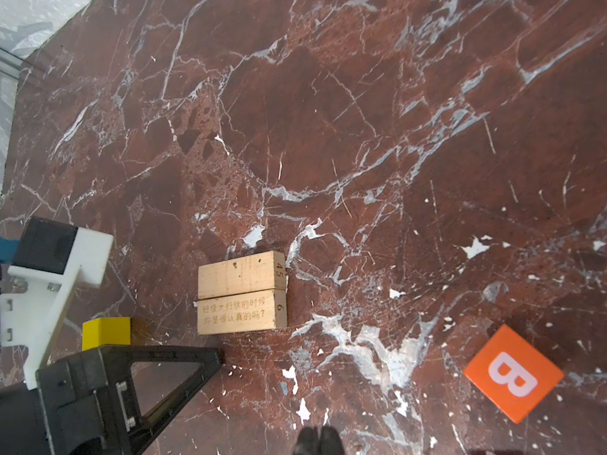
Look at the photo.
Which one's nearer, the spot at column 428, row 407 or the spot at column 576, row 308?

the spot at column 576, row 308

Give me the direct distance from the marble floor at column 417, row 106 to the spot at column 162, row 183. Give it in inches.

9.9 inches

Tell me how far into the scene the spot at column 162, row 183 sits, measured from the camera. Give it in inches.

13.5 inches

What's the z-distance of the marble floor at column 417, row 106 from the camera? Give it in inches.

8.4 inches

what depth is the spot at column 92, row 335 at
Give it in inches.

12.0 inches

Which would the camera see as farther away: the spot at column 204, row 353 or the spot at column 206, row 70?

the spot at column 206, row 70

